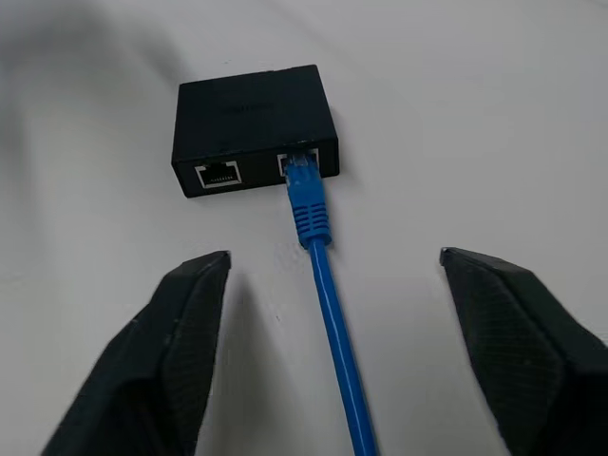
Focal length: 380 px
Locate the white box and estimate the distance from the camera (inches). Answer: This photo doesn't show any white box.
Measure the spot at <314, 173> to the small black box near <255, 126>, straight line. Round it. Answer: 1 inch.
